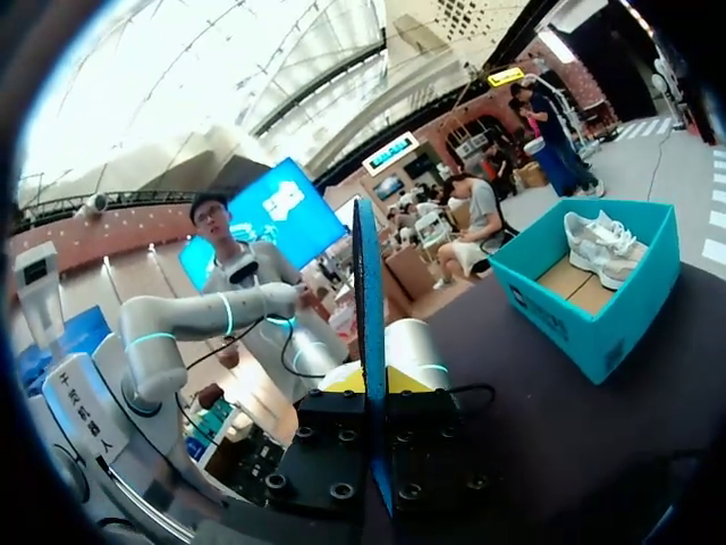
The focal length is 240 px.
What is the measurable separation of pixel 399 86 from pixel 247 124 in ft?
12.822

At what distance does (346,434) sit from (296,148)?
6817 mm

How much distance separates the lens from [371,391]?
0.281ft

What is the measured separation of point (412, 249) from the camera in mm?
2992

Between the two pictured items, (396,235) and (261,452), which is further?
(396,235)

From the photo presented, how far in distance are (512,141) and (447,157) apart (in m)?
1.941

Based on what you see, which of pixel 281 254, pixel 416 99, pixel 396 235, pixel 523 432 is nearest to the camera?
pixel 523 432

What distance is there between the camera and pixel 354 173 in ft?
21.729

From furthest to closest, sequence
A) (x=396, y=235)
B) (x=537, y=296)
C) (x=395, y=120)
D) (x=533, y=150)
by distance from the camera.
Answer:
(x=395, y=120) > (x=396, y=235) > (x=533, y=150) > (x=537, y=296)

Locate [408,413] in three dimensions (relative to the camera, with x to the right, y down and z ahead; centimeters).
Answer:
(1.1, 4.8, 7.5)

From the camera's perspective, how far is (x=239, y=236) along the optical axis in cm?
129.1

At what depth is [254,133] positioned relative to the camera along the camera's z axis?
435.5 centimetres

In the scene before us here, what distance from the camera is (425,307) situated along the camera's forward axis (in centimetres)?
274.8

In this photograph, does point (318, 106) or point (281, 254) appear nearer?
point (281, 254)

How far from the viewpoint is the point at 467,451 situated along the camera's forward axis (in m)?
0.059

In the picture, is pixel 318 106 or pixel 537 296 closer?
pixel 537 296

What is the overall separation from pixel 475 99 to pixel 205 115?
6792 millimetres

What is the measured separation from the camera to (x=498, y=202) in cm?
158.0

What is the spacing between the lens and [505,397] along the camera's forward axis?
1.123 ft

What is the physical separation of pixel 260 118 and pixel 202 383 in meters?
5.476

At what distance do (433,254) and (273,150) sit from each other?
190.90 inches

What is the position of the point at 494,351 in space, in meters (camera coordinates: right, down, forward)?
(0.253, 0.158, 0.466)

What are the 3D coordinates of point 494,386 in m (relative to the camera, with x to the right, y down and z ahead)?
(0.218, 0.203, 0.383)
